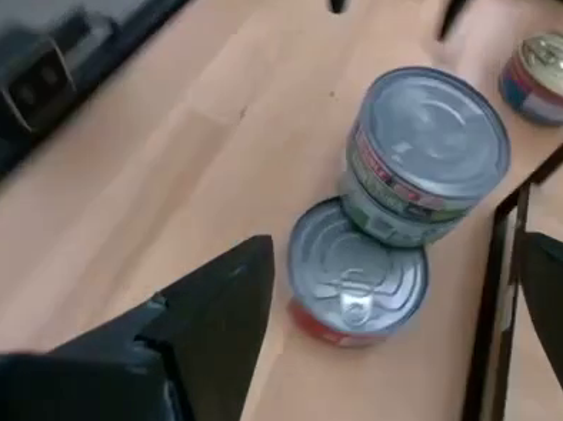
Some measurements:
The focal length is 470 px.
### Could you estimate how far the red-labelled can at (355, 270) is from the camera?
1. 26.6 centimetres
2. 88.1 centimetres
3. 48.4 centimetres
1. 26.6 centimetres

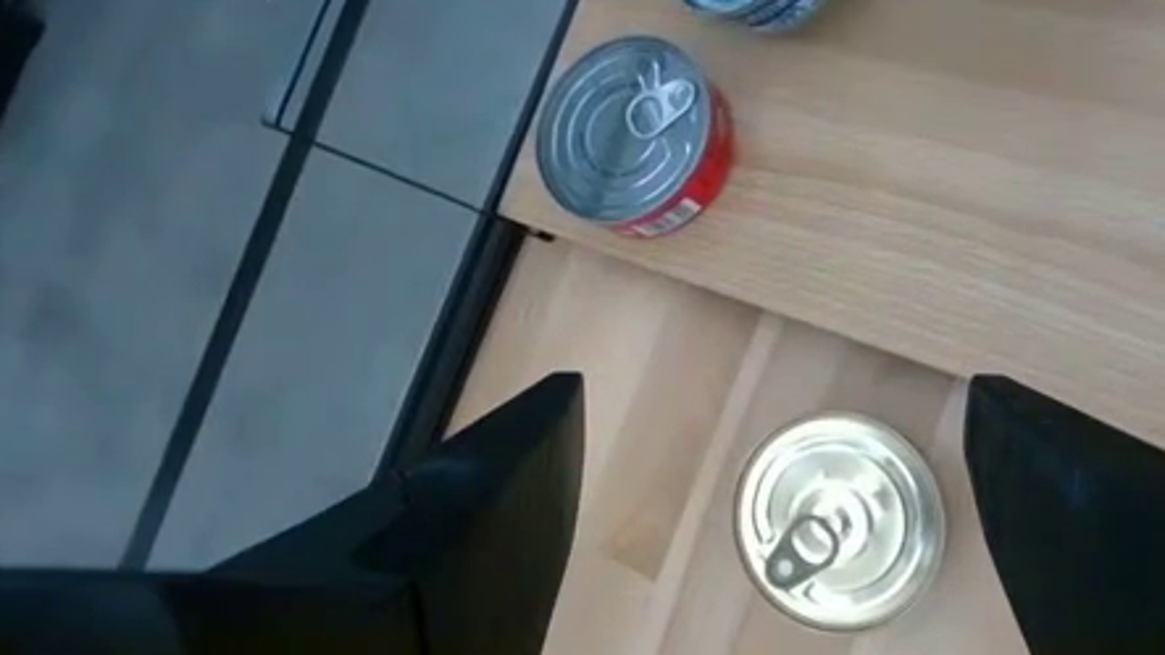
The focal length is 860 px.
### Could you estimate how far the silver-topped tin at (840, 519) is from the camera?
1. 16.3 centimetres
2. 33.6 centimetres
2. 33.6 centimetres

